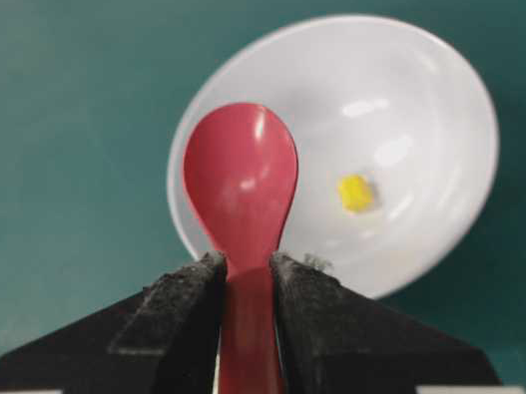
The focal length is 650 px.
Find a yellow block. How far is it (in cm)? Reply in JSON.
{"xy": [354, 190], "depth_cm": 33.4}
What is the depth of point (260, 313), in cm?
15.7
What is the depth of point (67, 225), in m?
0.402
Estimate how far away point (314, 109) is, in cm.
35.6
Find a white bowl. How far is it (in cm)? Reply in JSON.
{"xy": [378, 102], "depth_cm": 34.8}
